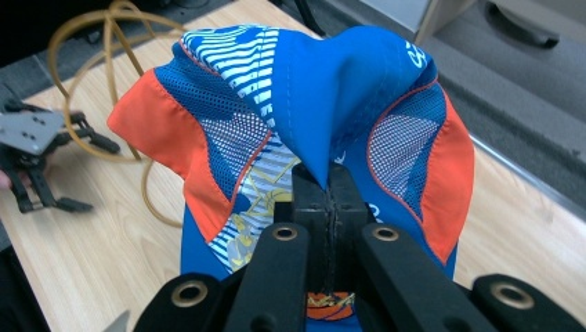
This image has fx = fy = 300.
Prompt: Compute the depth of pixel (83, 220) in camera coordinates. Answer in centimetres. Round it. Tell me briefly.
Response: From where the picture was taken, pixel (83, 220) is about 40 centimetres away.

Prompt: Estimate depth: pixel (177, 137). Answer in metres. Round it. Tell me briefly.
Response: Looking through the camera, pixel (177, 137) is about 0.15 metres away.

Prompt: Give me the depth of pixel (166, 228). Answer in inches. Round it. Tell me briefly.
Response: From the lens, pixel (166, 228) is about 16 inches away.

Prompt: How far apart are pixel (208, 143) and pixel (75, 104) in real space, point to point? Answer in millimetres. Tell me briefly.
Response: Measured in 3D, the distance from pixel (208, 143) to pixel (75, 104) is 500 millimetres.

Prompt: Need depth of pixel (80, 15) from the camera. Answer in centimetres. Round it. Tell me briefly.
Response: The distance from the camera to pixel (80, 15) is 130 centimetres.

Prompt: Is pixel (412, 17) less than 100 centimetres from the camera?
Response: No

